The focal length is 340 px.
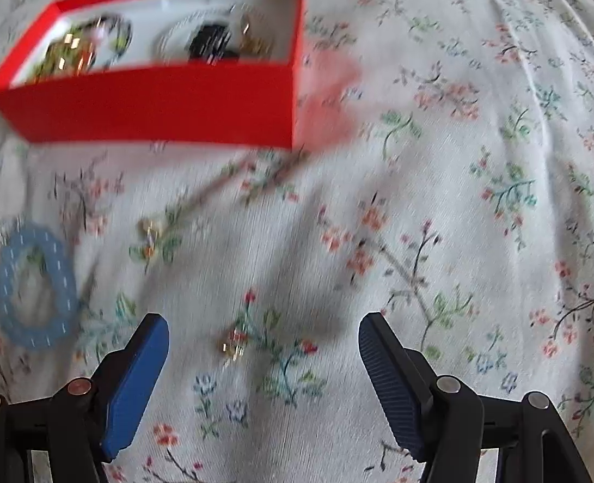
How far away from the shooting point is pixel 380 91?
0.173 meters

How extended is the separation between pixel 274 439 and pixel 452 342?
8.5 cm

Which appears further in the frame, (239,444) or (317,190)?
(317,190)

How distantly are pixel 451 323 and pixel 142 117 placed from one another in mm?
172

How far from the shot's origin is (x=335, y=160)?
154 mm

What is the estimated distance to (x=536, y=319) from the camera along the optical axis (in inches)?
5.19

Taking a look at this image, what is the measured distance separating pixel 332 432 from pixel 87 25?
251 millimetres

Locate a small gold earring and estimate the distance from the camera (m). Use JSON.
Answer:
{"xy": [232, 346], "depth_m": 0.133}

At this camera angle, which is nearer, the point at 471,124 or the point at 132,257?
the point at 132,257

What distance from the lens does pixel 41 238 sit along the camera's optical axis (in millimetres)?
144

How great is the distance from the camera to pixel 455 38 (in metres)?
0.192

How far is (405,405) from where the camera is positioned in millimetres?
76

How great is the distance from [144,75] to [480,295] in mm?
177

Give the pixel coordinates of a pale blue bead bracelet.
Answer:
(32, 286)

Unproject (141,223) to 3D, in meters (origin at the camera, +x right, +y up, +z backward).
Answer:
(-0.075, 0.008, -0.149)

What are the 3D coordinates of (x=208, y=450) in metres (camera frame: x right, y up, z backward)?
(-0.035, -0.087, -0.116)

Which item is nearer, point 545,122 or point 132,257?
point 132,257

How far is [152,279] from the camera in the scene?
142 millimetres

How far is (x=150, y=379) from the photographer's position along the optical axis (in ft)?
0.297

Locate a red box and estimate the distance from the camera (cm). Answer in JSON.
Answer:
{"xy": [157, 110], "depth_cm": 13.7}
